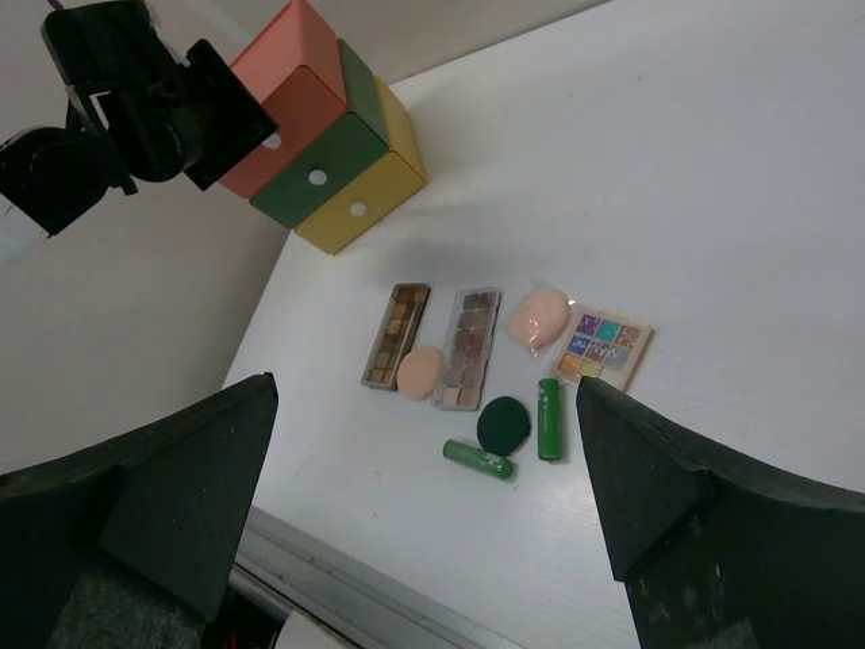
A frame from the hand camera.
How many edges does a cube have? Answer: Twelve edges
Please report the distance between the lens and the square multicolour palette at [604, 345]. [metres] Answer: 0.444 meters
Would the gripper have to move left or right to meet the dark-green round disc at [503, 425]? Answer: right
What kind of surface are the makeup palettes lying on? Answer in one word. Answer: Table
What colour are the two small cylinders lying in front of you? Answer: Green
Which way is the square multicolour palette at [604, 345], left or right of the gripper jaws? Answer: right
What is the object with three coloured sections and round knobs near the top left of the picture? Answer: It is a small set of drawers.
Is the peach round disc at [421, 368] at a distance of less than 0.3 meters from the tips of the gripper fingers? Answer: no
